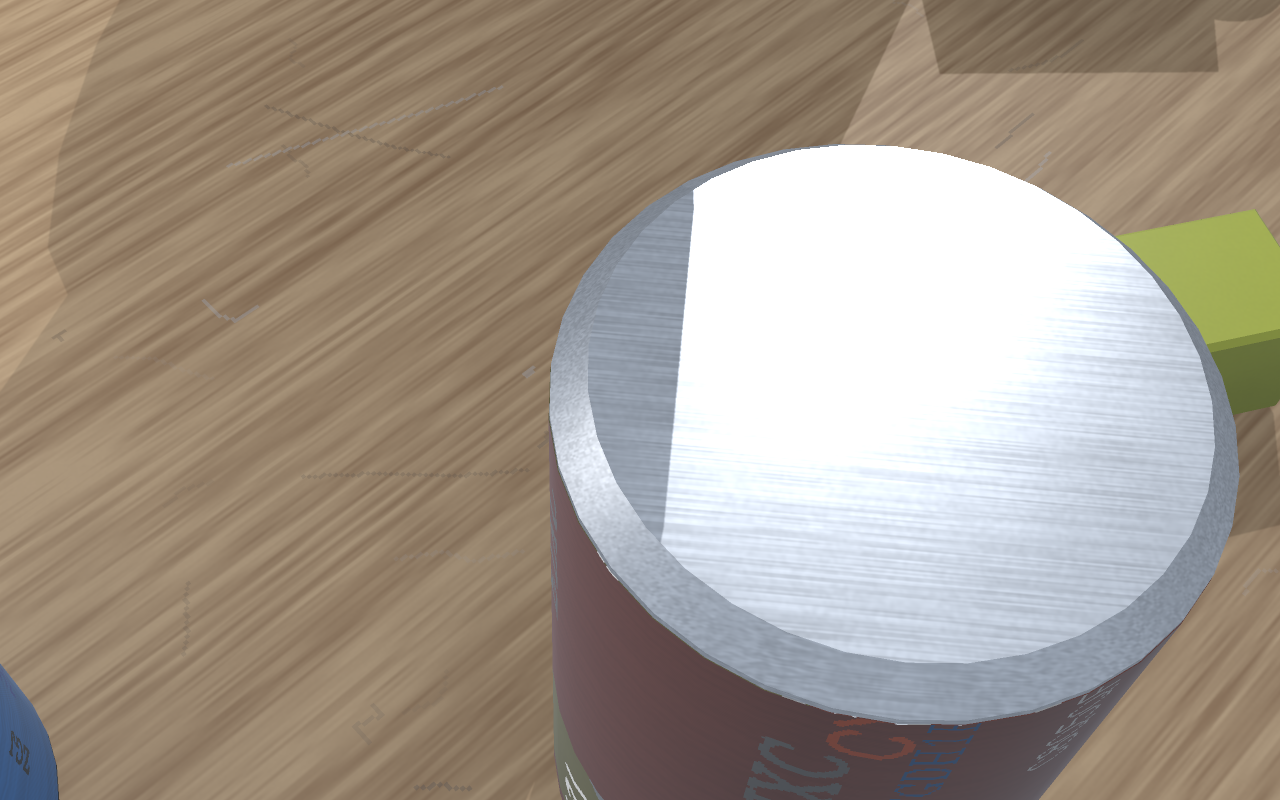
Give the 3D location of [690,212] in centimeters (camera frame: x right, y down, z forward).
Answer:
(0.6, -2.1, 16.5)

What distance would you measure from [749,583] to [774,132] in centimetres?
20.2

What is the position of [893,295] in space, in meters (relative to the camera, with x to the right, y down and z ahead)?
(0.028, -0.011, 0.160)

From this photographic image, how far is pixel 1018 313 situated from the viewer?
159 millimetres

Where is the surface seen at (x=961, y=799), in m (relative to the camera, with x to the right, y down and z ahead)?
(0.035, 0.043, 0.158)

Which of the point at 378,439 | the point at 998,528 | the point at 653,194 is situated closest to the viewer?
the point at 998,528

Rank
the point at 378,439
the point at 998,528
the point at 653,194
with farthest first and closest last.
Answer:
the point at 653,194 > the point at 378,439 > the point at 998,528

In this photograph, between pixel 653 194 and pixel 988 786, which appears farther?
pixel 653 194

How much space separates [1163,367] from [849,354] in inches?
1.33

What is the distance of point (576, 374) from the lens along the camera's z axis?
154 millimetres

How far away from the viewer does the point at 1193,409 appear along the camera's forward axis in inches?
6.03

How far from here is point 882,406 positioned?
0.152 meters

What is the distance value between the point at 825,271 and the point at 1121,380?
34mm

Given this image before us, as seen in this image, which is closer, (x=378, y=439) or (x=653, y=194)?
(x=378, y=439)

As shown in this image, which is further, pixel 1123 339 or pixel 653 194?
pixel 653 194

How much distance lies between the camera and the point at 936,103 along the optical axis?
13.10 inches

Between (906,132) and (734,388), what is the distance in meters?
0.191

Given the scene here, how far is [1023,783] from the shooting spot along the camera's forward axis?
16.2 cm

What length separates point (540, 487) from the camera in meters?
0.272

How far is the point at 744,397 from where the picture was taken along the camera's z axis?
15.1cm

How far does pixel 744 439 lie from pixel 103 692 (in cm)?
14.7

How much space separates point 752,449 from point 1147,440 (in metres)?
0.041

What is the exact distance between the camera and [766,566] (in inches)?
5.53
